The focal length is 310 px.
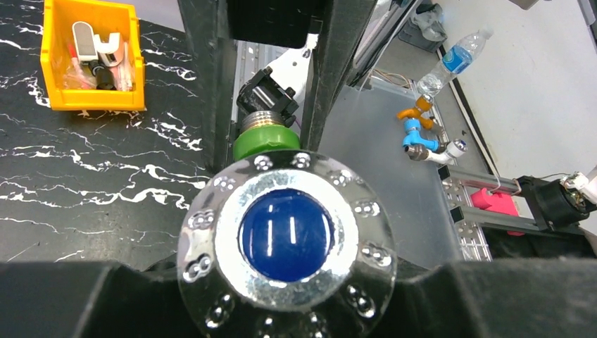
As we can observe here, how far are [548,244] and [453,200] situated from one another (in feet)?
0.966

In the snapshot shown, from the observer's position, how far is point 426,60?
8.616 feet

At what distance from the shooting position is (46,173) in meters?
0.402

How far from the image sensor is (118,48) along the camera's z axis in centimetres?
49.8

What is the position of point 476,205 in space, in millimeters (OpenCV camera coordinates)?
(444, 82, 727)

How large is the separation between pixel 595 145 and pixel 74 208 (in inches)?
91.07

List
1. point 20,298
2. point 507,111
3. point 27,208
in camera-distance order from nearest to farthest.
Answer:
point 20,298 < point 27,208 < point 507,111

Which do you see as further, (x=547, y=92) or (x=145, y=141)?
(x=547, y=92)

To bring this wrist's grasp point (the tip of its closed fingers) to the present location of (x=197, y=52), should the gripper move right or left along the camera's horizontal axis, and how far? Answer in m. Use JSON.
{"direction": "left", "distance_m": 0.032}

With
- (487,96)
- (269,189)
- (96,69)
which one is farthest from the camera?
(487,96)

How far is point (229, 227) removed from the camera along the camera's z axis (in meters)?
0.062

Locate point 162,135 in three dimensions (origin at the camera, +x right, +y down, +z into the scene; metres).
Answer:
(-0.213, -0.060, 0.496)

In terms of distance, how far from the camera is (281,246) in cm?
6.0

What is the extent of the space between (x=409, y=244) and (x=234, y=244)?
593 mm

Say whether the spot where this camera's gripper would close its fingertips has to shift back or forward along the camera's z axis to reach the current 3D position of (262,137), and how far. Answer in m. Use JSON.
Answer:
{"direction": "back", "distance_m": 0.034}

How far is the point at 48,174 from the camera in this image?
0.403 metres

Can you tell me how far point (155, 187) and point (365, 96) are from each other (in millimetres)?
545

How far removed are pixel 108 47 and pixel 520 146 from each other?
239.6 cm

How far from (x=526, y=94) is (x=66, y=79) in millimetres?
2518

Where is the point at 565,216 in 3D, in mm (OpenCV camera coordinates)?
(657, 107, 723)

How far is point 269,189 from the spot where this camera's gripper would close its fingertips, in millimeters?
84

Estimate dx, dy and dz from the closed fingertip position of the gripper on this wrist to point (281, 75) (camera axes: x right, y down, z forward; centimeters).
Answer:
(-1.5, -15.6, 28.9)

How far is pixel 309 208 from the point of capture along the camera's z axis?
0.212 ft

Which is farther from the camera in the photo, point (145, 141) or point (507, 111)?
point (507, 111)

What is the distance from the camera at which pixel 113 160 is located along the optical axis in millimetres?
445

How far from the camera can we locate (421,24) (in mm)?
2599

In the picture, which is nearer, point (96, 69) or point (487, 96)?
point (96, 69)
